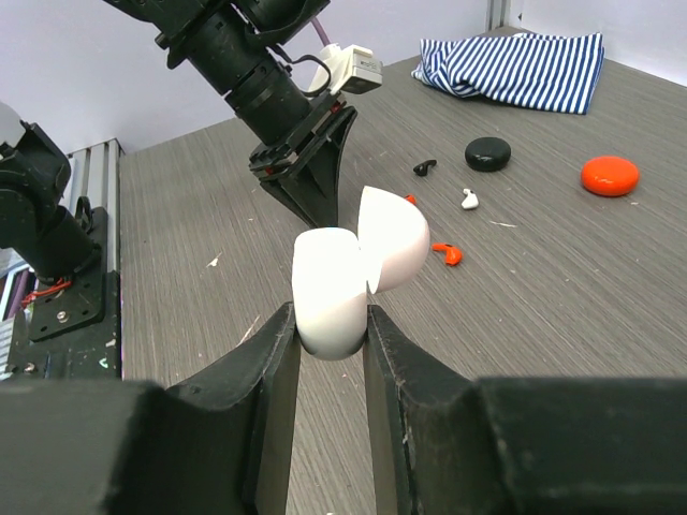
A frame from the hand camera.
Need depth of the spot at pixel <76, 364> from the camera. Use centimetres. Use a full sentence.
Looking through the camera, the spot at pixel <76, 364> is about 37.3 centimetres away.
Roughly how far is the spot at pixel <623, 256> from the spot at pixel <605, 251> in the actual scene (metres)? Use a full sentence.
The real-world distance between the spot at pixel <623, 256> and the spot at pixel <605, 251> is approximately 0.013 metres.
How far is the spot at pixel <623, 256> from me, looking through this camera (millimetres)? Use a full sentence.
The range from the camera to the spot at pixel <623, 256> is 354 millimetres.
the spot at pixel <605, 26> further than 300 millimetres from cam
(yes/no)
Yes.
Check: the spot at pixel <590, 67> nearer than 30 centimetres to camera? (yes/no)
No.
